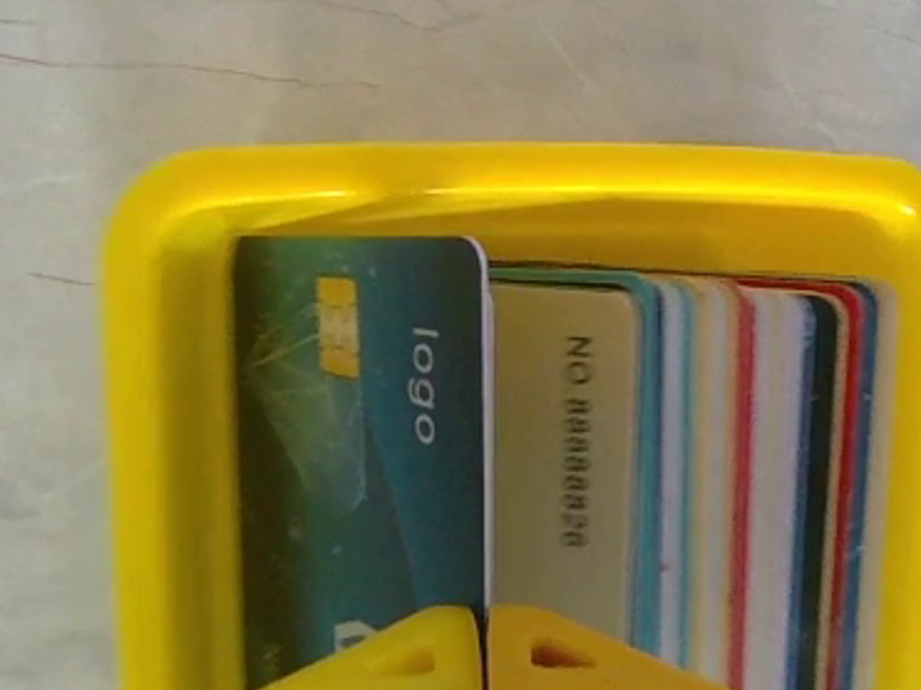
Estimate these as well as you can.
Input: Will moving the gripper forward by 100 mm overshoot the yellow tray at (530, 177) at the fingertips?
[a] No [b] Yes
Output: [b] Yes
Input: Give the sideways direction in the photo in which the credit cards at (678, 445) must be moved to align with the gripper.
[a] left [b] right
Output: [a] left
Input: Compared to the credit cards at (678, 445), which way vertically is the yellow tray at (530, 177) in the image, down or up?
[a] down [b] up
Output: [b] up
